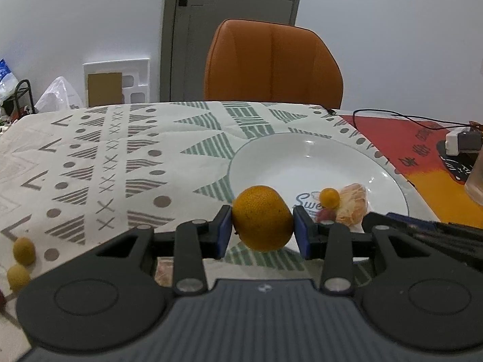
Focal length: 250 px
**Question:** If we keep only the pixel columns to the right of the plastic cup at pixel (479, 179)'s center, is the small fruit at pixel (261, 216)'s center kept?
**Answer:** No

**Question:** If a tool must reach the small fruit at pixel (261, 216) from the side not facing the plastic cup at pixel (479, 179), is that right or left, from the camera's view?
**Answer:** Left

**Question:** To stretch a string straight from the camera to one object, which needs the shorter string, the small fruit at pixel (261, 216) or the plastic cup at pixel (479, 179)?
**Answer:** The small fruit

**Question:** If an ultrasonic sensor beside the lens pinged both, which echo would return last: the plastic cup at pixel (479, 179) or the small fruit at pixel (261, 216)?
**Answer:** The plastic cup

